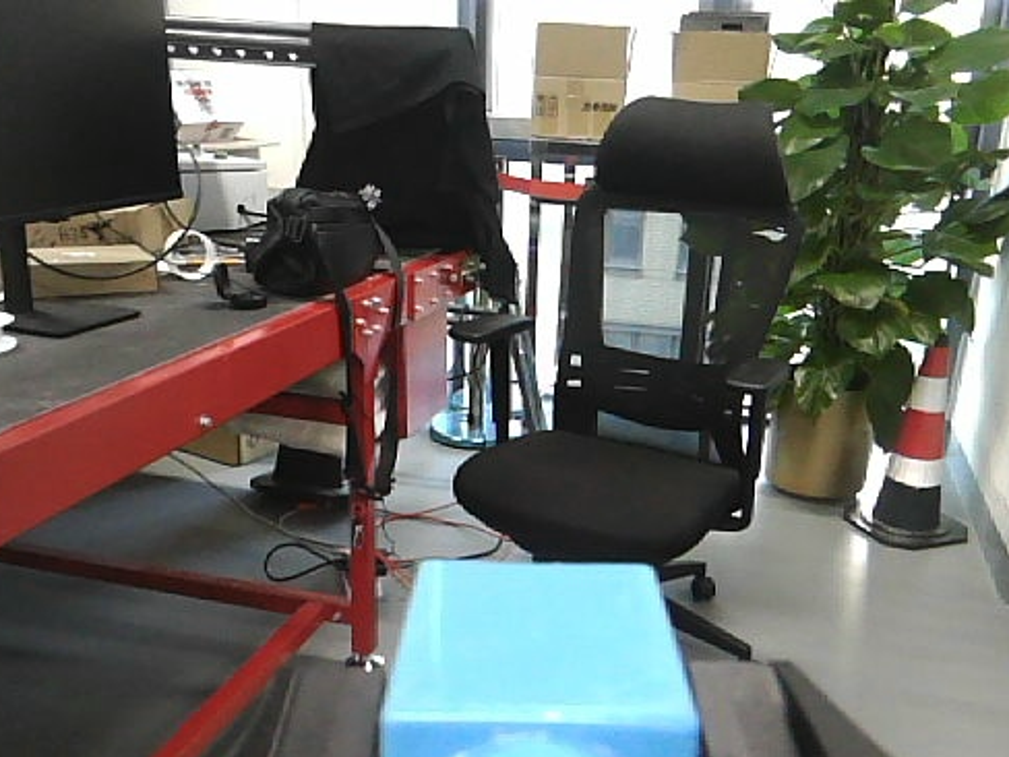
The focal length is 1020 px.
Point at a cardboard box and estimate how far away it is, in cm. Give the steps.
Position in the image: (741, 56)
Opposite edges: (675, 66), (768, 66)
Apparent size = 768 - 675 = 93 px
Physical size ~ 27.3 cm
Depth = focal length * physical size / apparent size = 1020 * 27.3 / 93 = 299.4 cm
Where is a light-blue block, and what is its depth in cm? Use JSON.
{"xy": [542, 735], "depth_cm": 8.8}
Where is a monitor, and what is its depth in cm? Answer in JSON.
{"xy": [23, 112], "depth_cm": 129.1}
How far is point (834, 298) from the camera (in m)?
2.75
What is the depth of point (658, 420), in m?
2.34
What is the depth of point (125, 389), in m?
1.12
